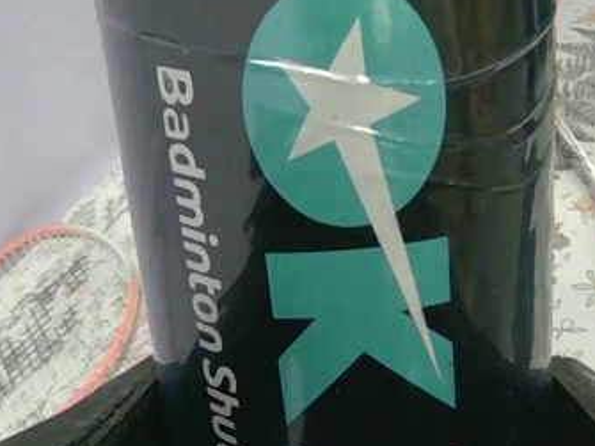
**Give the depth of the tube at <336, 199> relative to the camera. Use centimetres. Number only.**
9.4

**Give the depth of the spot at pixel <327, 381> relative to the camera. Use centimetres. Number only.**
10.0

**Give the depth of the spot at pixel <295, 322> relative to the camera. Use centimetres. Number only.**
9.9

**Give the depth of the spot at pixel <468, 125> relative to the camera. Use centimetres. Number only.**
9.4

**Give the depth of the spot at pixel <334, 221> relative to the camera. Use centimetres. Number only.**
9.5

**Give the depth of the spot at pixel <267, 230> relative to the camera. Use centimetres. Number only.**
9.6

